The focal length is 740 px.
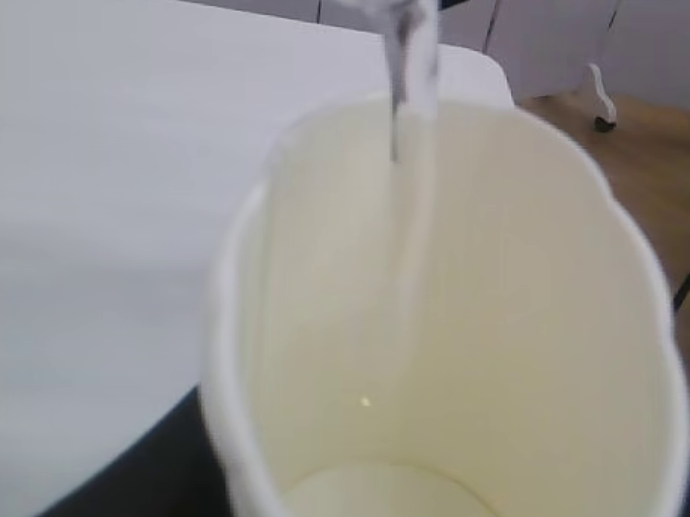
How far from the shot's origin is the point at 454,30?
1610 mm

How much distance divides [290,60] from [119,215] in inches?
6.93

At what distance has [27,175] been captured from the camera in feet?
1.085

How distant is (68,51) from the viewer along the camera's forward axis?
41.6cm

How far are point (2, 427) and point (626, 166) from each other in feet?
5.516

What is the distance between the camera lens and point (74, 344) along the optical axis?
0.866 feet

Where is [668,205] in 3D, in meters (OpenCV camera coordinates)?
(0.718, -0.118, 1.607)

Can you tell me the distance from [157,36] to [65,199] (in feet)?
0.536

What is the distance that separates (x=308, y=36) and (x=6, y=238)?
0.813 ft

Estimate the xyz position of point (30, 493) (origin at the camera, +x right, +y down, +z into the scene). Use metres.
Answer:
(-0.089, 0.067, 0.222)

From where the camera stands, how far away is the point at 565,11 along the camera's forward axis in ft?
5.541

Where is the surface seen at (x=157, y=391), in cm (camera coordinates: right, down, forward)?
(-6.2, 4.4, 25.4)

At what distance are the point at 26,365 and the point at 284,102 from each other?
0.209 m

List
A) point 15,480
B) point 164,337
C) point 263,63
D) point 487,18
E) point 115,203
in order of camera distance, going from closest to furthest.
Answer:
point 15,480 → point 164,337 → point 115,203 → point 263,63 → point 487,18

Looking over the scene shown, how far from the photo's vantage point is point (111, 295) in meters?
0.284

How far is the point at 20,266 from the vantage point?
289mm

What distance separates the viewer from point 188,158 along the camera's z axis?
356 millimetres

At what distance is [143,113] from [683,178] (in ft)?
5.272

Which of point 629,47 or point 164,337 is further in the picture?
point 629,47

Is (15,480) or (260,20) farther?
(260,20)

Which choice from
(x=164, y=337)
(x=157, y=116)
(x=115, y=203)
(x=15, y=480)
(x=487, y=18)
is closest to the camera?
(x=15, y=480)

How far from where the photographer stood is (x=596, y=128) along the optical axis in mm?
1828
